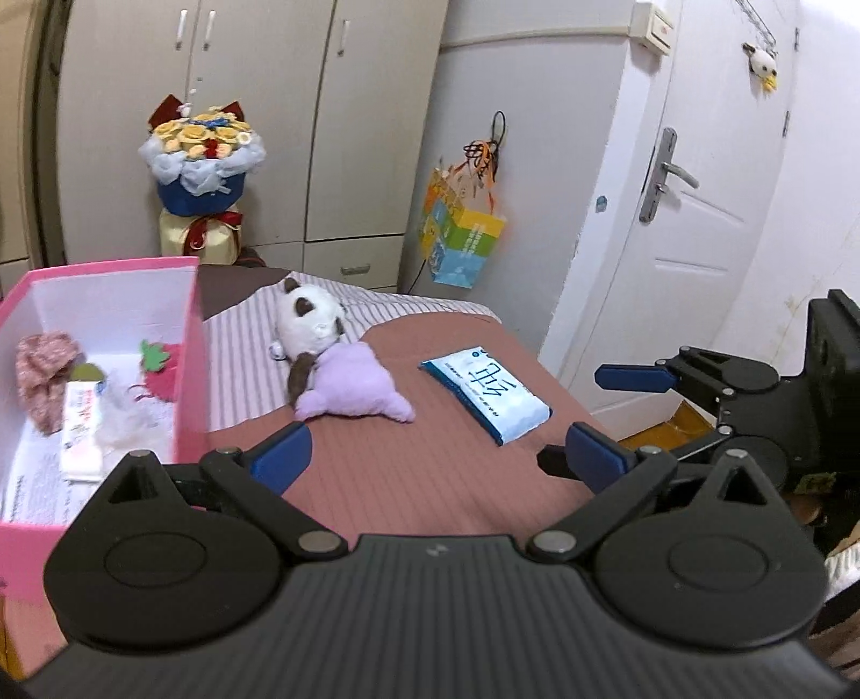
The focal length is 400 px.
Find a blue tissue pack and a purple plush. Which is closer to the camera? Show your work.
Blue tissue pack: pixel (506, 408), depth ≈ 38.7 cm
Purple plush: pixel (350, 382), depth ≈ 35.0 cm
Compare the depths: 35.0 < 38.7
Closer: purple plush
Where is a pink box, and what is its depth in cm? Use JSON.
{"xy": [112, 307], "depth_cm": 30.5}
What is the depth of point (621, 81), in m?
0.570
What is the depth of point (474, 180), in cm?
91.1
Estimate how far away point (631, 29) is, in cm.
50.7
